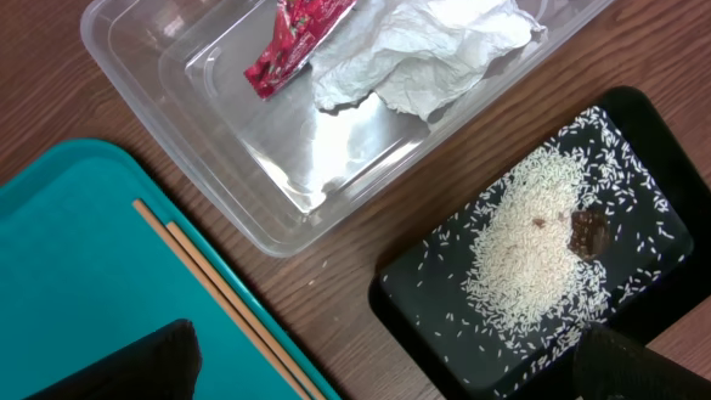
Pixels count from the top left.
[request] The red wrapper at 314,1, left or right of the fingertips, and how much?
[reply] 2.1 inches left.
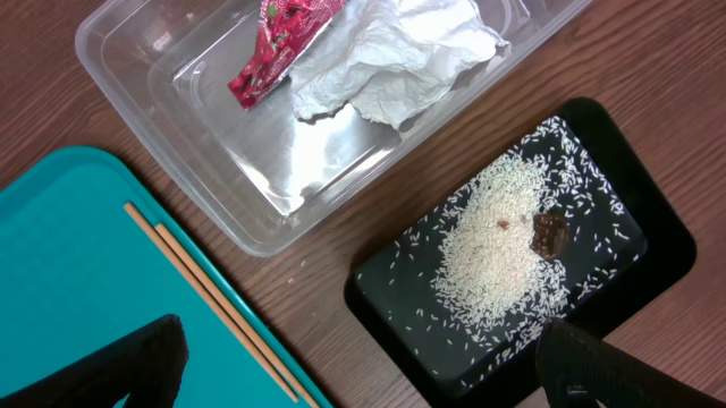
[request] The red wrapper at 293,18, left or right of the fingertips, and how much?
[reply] 2.1 inches left.
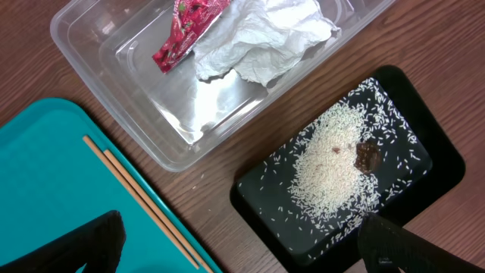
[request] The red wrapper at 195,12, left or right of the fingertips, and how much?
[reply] 2.1 inches left.
